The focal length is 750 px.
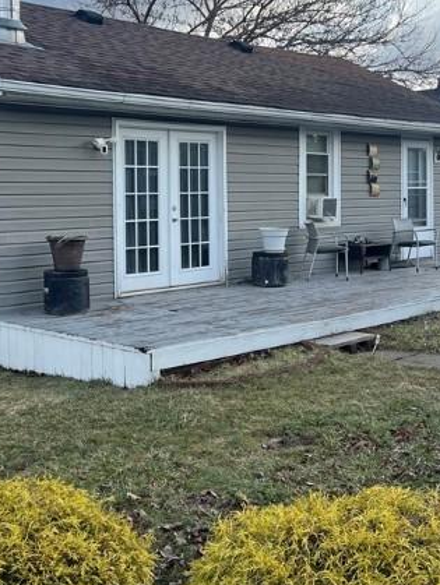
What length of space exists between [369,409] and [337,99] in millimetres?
7191

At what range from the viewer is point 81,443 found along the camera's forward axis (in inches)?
177

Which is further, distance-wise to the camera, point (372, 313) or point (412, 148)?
point (412, 148)

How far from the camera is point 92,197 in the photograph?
791 cm

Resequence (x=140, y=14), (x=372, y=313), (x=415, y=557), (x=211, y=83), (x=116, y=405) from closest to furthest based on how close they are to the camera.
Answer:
(x=415, y=557)
(x=116, y=405)
(x=372, y=313)
(x=211, y=83)
(x=140, y=14)

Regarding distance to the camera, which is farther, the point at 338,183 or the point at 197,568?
the point at 338,183

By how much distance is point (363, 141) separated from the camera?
11338 mm

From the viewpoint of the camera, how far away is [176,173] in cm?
879

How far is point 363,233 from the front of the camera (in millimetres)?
11454

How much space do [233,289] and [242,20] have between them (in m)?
14.7

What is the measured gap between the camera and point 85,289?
733cm

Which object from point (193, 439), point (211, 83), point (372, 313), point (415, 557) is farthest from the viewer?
point (211, 83)

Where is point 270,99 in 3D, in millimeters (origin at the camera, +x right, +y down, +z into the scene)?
(651, -2492, 9637)

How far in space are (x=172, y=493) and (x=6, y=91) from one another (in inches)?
172

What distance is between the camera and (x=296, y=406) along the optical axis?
5136 millimetres

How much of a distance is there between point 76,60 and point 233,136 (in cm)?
230

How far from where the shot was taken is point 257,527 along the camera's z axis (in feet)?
7.72

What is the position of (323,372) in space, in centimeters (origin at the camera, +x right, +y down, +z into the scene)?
(81, 62, 619)

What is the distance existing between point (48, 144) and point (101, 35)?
124 inches

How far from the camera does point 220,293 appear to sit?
8728 millimetres

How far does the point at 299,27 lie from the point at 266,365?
1725 centimetres

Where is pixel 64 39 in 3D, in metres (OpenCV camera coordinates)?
(-1.88, -3.08, 8.85)
